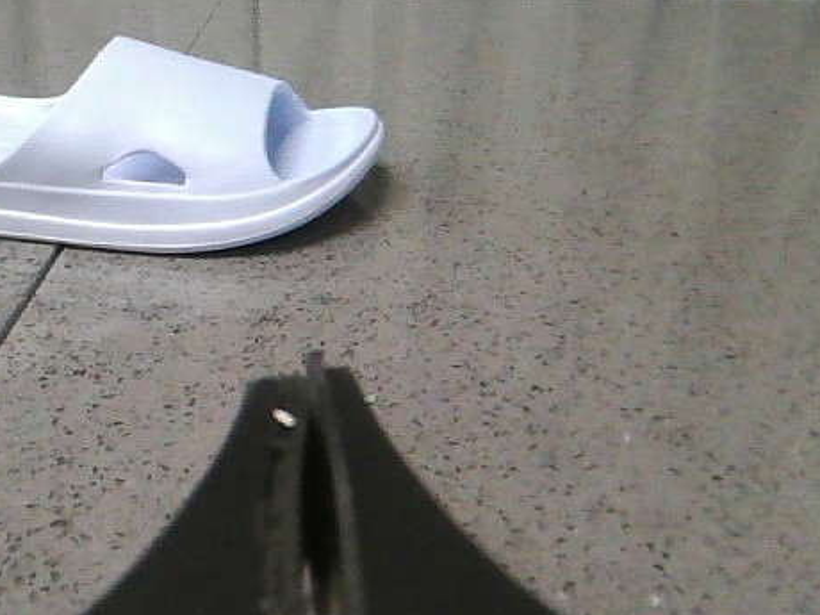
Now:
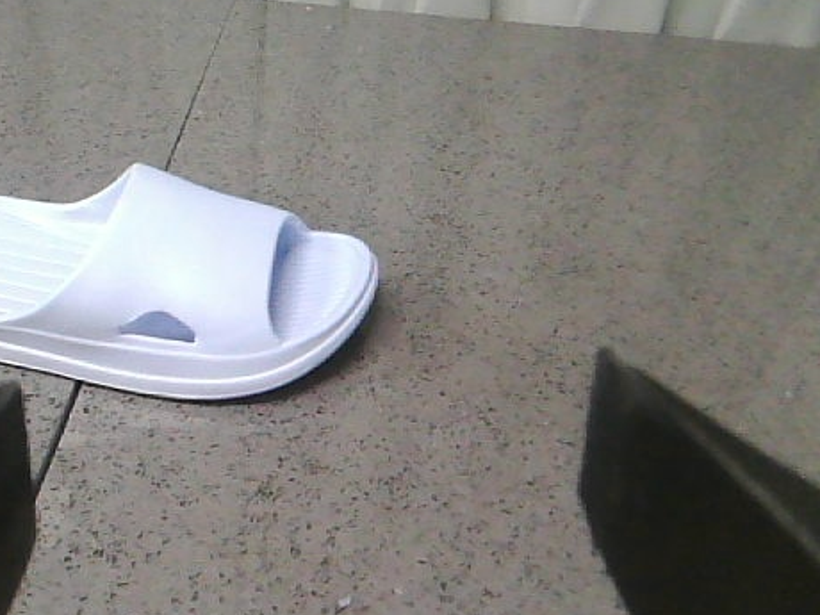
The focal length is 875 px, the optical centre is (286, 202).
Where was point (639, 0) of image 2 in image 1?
out of view
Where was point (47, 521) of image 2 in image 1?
[20, 350]
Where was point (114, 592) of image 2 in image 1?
[97, 403]
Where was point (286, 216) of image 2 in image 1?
[279, 83]
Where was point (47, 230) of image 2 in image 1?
[26, 122]
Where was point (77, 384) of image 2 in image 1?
[58, 247]
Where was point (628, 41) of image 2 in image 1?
[626, 5]
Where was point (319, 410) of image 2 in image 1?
[329, 258]
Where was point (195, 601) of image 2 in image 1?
[192, 406]
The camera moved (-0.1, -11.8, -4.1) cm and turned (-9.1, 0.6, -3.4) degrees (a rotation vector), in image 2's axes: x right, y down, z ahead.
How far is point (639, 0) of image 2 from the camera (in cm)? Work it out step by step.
Match in image 1: out of view, so can't triangulate
Depth ≈ 70.9 cm
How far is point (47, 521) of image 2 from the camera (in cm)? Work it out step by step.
Match in image 1: (20, 350)
Lens distortion: small
With the camera's turn undone = (20, 350) rotated by (9.1, -0.6, 3.4) degrees = (9, 194)
Disparity in y = 194 - 521 = -327 px
Pixels from centre = 194 - 202 = -8 px
Depth = (focal length × move down - pixels from centre × move ahead) / disparity = (875 × (-11.8) - (-8) × (-4.1)) / (-327) = (-10325 - 32.8) / (-327) = -10357.8 / (-327) = 31.7 cm
